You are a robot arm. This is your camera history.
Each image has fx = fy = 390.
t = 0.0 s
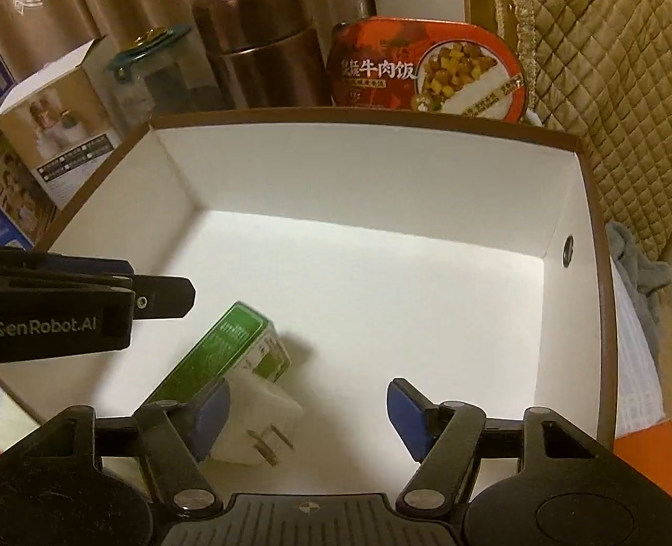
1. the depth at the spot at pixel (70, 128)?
Looks like 34.9 cm.
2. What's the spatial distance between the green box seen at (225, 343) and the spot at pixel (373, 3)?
Estimated: 121.6 cm.
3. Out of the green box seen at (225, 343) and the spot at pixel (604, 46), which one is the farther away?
The spot at pixel (604, 46), it's more distant.
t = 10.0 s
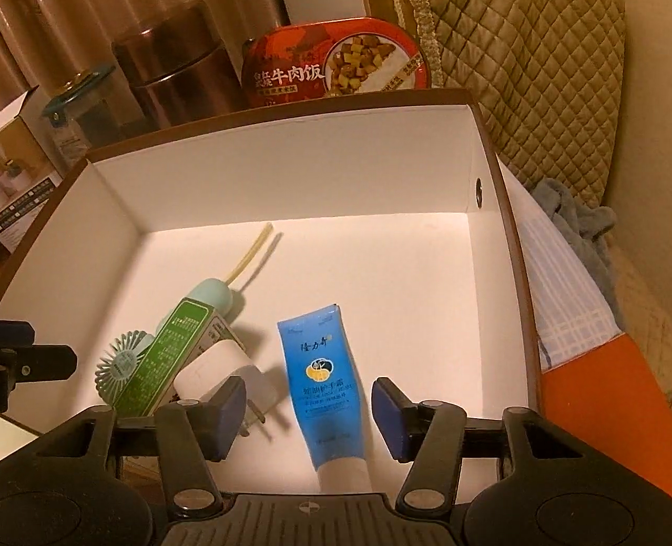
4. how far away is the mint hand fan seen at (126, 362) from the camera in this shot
I'd say 23.9 cm.
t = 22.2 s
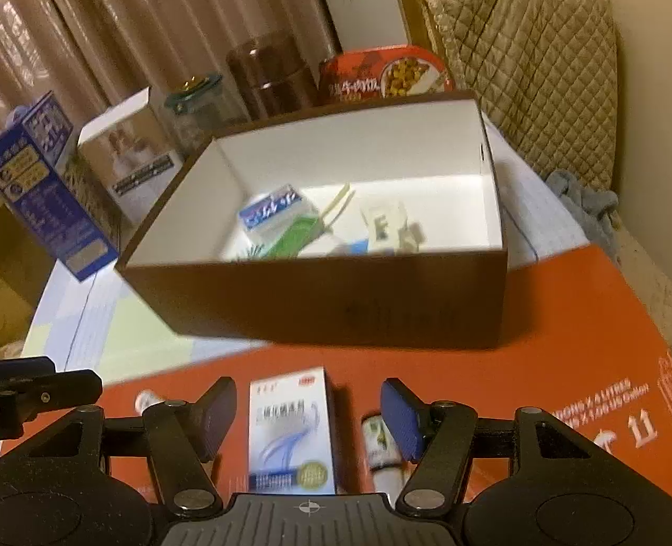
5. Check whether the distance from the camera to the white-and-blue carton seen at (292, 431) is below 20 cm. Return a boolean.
false
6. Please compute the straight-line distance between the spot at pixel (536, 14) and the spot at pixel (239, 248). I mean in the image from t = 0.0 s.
I'd say 41.7 cm.
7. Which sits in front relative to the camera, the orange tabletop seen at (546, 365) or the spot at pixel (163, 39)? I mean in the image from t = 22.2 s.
That's the orange tabletop seen at (546, 365).
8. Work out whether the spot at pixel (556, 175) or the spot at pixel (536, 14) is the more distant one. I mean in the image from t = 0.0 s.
I think the spot at pixel (536, 14).
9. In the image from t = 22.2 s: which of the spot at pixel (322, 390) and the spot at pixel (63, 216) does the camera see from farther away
Farther: the spot at pixel (63, 216)
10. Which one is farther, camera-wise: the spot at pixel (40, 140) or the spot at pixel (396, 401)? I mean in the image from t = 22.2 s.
the spot at pixel (40, 140)
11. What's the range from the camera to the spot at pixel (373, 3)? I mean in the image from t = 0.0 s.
Its depth is about 102.8 cm.
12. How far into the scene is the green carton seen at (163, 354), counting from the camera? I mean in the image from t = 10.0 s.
About 22.5 cm from the camera.
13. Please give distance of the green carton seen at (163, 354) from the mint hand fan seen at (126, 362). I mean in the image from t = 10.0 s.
roughly 4.0 cm
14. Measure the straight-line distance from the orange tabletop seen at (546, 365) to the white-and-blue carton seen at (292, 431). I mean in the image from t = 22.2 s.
That's roughly 21.2 cm.
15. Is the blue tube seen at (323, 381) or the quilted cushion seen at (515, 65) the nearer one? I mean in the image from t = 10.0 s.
The blue tube is nearer the lens.
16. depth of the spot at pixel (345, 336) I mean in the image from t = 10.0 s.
27.4 cm, roughly.
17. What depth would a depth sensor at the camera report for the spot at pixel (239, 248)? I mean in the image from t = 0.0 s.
It's about 34.8 cm away.
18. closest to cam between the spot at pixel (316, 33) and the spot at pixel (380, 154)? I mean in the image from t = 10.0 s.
Going with the spot at pixel (380, 154).
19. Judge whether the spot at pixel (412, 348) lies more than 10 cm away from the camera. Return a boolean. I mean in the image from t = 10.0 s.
true
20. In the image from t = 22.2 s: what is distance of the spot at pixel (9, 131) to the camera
Maybe 36.9 cm.
